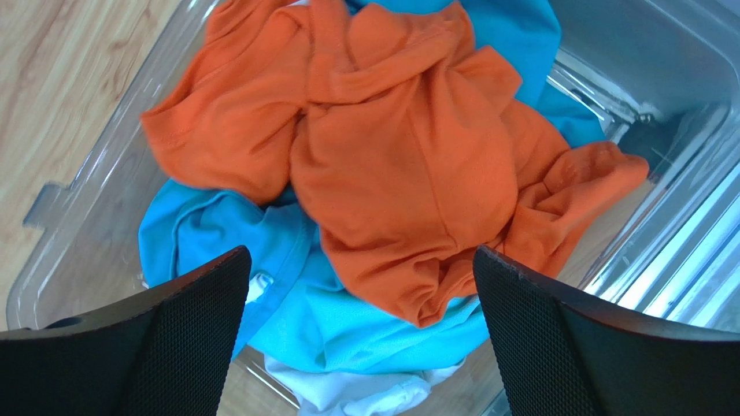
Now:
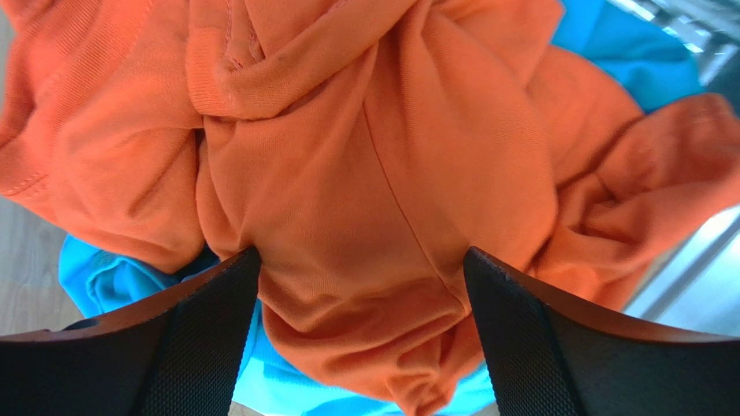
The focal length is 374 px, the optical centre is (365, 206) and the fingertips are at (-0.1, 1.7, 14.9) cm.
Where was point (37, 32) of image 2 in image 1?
[215, 46]
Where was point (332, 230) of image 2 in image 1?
[379, 179]
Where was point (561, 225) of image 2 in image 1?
[520, 205]
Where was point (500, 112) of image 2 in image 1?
[486, 126]
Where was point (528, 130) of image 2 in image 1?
[502, 140]
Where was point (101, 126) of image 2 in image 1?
[247, 99]
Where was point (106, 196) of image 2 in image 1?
[235, 143]
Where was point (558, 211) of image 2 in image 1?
[518, 198]
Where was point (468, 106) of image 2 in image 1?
[469, 120]
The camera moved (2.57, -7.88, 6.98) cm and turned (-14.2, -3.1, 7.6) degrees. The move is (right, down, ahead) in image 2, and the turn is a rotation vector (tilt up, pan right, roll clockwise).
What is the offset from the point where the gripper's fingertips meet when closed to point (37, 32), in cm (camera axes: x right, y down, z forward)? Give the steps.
In image 1: (215, 46)
Lens distortion: small
With the camera's turn undone = (215, 46) rotated by (14.2, 3.1, -7.6) degrees = (190, -49)
Parallax in x = 190 - 37 = 153 px
Pixels from centre = 190 - 365 = -175 px
Depth = (focal length · move right - pixels from centre · move ahead) / parallax = (374 · 2.57 - (-175) · 6.98) / 153 = (961.18 - (-1221.5)) / 153 = 2182.68 / 153 = 14.3 cm
Right of the camera ≈ -12.7 cm
Down from the camera ≈ -6.7 cm
From the fingertips = (right, down, depth) - fingertips = (-12.7, -6.7, 14.3) - (-0.1, 1.7, 14.9) = (-12.6, -8.4, -0.6) cm
If I closed now, would that point be between the fingertips? no
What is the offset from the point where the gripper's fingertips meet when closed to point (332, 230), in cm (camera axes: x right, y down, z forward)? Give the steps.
In image 1: (379, 179)
Lens distortion: small
With the camera's turn undone = (379, 179) rotated by (14.2, 3.1, -7.6) degrees = (390, 79)
Parallax in y = 79 - 230 = -151 px
Pixels from centre = 79 - 206 = -127 px
Depth = (focal length · move down - pixels from centre · move ahead) / parallax = (374 · (-7.88) - (-127) · 6.98) / (-151) = (-2947.12 - (-886.46)) / (-151) = -2060.66 / (-151) = 13.6 cm
Right of the camera = (x - centre x) · depth / focal length = (332 - 365) · 13.6 / 374 = -1.2 cm
Down from the camera = (y - centre y) · depth / focal length = (230 - 206) · 13.6 / 374 = 0.9 cm
From the fingertips = (right, down, depth) - fingertips = (-1.2, 0.9, 13.6) - (-0.1, 1.7, 14.9) = (-1.1, -0.8, -1.3) cm
If I closed now, would that point be between the fingertips? maybe
